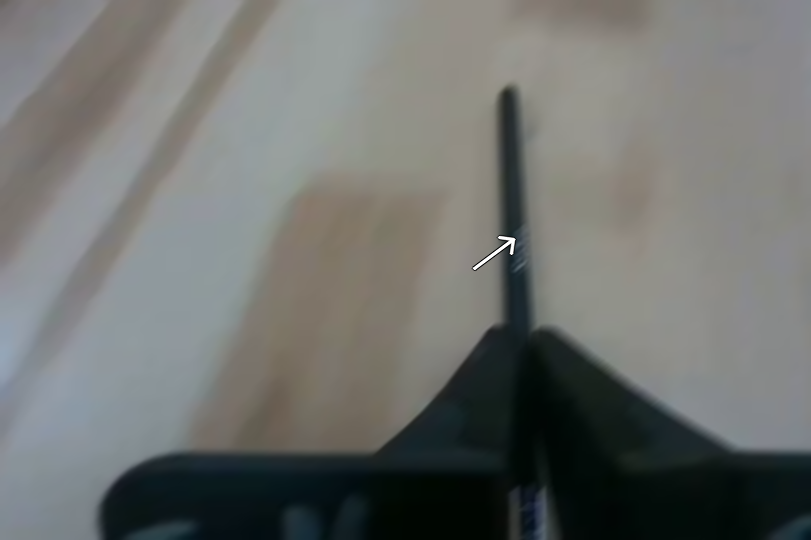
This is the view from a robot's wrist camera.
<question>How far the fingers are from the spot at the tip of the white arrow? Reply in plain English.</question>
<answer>Distance from the fingertips to the spot at the tip of the white arrow: 0.9 in.</answer>
